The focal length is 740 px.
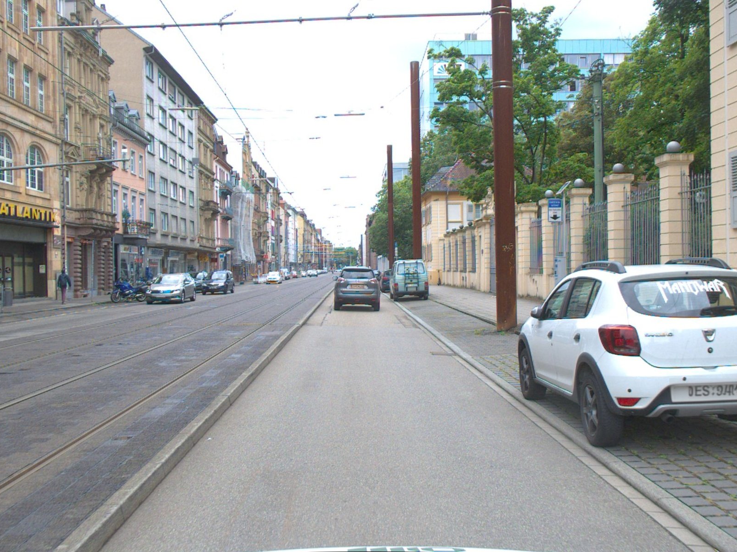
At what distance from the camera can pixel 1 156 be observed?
37.0 meters

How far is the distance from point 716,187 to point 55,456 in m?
12.8

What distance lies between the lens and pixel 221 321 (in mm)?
21649

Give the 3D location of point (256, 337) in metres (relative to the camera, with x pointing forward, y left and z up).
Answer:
(15.89, 2.39, -1.26)

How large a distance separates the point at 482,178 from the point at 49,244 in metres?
24.2

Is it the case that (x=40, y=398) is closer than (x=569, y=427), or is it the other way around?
(x=569, y=427)

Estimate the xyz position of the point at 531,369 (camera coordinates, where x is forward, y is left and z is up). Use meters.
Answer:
(9.23, -2.02, -1.11)

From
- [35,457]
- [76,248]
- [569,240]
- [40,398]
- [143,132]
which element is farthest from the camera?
[143,132]

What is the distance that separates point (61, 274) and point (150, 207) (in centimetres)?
2399

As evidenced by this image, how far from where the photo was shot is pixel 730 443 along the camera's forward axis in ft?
21.4

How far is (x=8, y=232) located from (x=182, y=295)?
28.4ft

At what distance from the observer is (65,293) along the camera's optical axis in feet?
121

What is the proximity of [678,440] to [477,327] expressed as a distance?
13.0 metres

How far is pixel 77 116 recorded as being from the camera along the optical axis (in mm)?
43963

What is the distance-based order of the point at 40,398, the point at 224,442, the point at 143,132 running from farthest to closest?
the point at 143,132 → the point at 40,398 → the point at 224,442

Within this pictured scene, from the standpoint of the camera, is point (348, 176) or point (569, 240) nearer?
point (569, 240)

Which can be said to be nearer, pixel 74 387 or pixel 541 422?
pixel 541 422

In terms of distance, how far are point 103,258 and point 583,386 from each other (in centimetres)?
4536

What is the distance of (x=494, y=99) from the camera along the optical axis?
1866 cm

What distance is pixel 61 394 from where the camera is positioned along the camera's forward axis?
345 inches

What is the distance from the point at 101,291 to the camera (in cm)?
4782

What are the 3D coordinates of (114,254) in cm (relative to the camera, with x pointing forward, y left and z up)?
(5053, 1726, 138)

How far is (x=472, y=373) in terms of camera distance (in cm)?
1173
